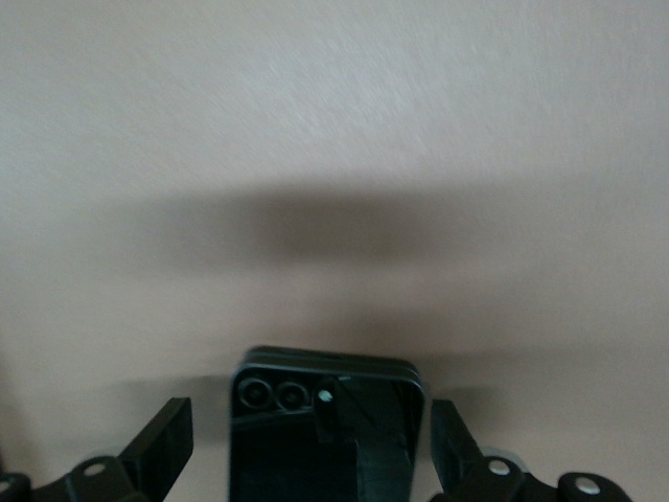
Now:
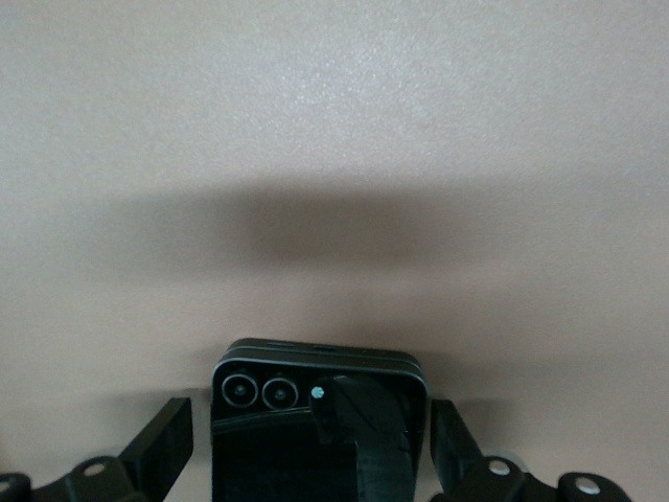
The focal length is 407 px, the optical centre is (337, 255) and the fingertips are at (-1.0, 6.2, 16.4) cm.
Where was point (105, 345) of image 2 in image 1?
[120, 338]
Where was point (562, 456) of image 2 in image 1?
[552, 442]
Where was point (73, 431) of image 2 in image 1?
[89, 419]
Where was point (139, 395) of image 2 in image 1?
[150, 385]
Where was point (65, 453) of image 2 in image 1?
[81, 440]
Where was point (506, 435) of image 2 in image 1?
[498, 421]
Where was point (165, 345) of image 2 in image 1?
[177, 338]
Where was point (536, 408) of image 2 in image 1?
[527, 397]
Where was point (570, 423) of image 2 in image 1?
[559, 411]
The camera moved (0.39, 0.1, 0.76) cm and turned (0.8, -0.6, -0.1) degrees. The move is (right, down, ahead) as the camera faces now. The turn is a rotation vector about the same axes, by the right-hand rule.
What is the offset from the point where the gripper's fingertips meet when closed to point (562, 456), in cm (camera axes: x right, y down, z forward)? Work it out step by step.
In image 1: (552, 442)
Lens distortion: small
With the camera's turn undone = (552, 442) rotated by (-0.8, 0.6, 0.1) degrees = (559, 450)
Disparity in y = 450 - 456 = -6 px, too small to triangulate
Depth by eye: about 15.2 cm
Right of the camera = (x - centre x) * depth / focal length = (562 - 337) * 15.2 / 407 = 8.4 cm
Down from the camera = (y - centre y) * depth / focal length = (456 - 255) * 15.2 / 407 = 7.5 cm
Offset = (right, down, depth) - fingertips = (8.4, 7.5, 15.2) - (-1.0, 6.2, 16.4) = (9.4, 1.3, -1.2) cm
Would closing now pinch that exact spot? no
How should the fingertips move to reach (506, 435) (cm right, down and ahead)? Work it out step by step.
In image 1: (498, 421)
Lens distortion: small
With the camera's turn undone = (498, 421) rotated by (-0.8, 0.6, 0.1) degrees = (504, 429)
Disparity in y = 429 - 435 = -6 px, too small to triangulate
Depth by eye: about 15.1 cm
Right of the camera = (x - centre x) * depth / focal length = (506 - 337) * 15.1 / 407 = 6.3 cm
Down from the camera = (y - centre y) * depth / focal length = (435 - 255) * 15.1 / 407 = 6.7 cm
Offset = (right, down, depth) - fingertips = (6.3, 6.7, 15.1) - (-1.0, 6.2, 16.4) = (7.3, 0.5, -1.3) cm
Would closing now pinch that exact spot? no
